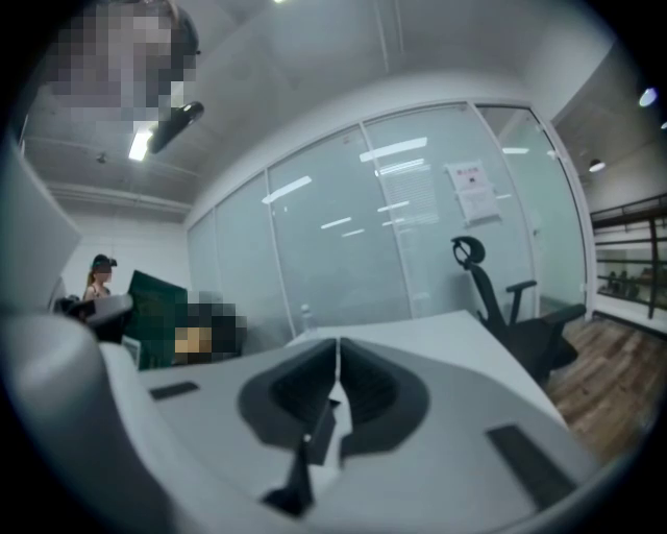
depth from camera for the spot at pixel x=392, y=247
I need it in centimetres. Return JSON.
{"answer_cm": 109.5}

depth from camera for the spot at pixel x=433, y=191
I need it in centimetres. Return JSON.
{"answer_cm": 97.2}

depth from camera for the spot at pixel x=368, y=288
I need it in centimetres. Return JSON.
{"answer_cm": 116.7}

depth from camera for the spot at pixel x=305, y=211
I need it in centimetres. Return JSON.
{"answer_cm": 132.4}

